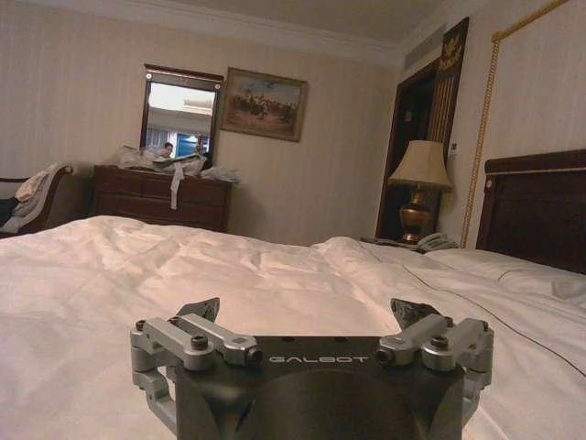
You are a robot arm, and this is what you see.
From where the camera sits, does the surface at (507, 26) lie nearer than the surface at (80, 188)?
Yep.
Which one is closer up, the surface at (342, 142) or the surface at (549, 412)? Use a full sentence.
Comparing how far the surface at (342, 142) and the surface at (549, 412) are from the camera, the nearer is the surface at (549, 412).
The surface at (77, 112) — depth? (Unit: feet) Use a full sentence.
In this image, the depth of the surface at (77, 112) is roughly 11.4 feet.
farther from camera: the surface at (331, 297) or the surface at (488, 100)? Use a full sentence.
Given the surface at (331, 297) and the surface at (488, 100), the farther one from the lens is the surface at (488, 100).
